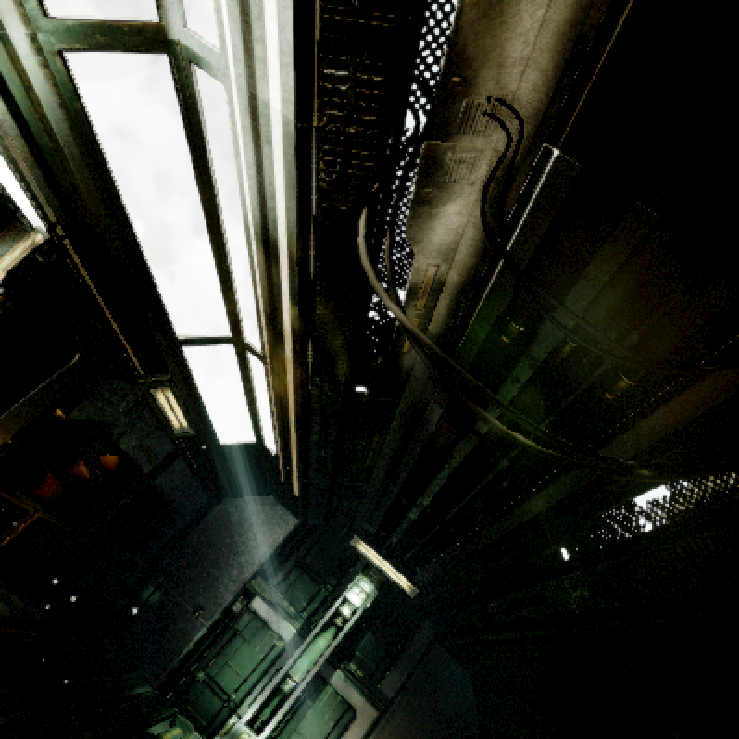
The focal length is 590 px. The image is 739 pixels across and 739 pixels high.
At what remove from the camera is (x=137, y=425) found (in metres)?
7.95

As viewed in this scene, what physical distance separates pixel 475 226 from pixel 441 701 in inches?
422

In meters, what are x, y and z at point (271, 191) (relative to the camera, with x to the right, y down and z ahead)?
(-0.63, -1.15, 3.84)

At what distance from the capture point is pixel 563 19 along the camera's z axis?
2510mm

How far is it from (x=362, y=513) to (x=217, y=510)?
11.0 feet

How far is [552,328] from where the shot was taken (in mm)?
4356

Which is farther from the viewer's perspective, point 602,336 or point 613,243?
point 613,243

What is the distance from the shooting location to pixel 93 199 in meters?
4.42

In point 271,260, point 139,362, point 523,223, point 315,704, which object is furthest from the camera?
point 315,704

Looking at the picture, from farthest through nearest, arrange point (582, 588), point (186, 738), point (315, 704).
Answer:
1. point (315, 704)
2. point (186, 738)
3. point (582, 588)

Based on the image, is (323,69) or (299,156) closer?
(323,69)

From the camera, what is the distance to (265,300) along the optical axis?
17.2ft

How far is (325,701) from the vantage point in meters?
11.4

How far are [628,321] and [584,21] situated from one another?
1.82 meters

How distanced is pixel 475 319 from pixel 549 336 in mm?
698

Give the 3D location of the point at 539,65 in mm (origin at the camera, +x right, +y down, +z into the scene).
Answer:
(795, -1412, 2729)

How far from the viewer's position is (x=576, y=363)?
14.1 ft

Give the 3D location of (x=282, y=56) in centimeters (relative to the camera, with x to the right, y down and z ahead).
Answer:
(-42, -152, 286)

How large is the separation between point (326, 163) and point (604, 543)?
153 inches

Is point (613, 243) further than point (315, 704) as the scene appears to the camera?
No

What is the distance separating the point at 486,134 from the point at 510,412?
178 centimetres

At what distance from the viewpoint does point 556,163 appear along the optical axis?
334cm

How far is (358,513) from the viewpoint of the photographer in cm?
1165
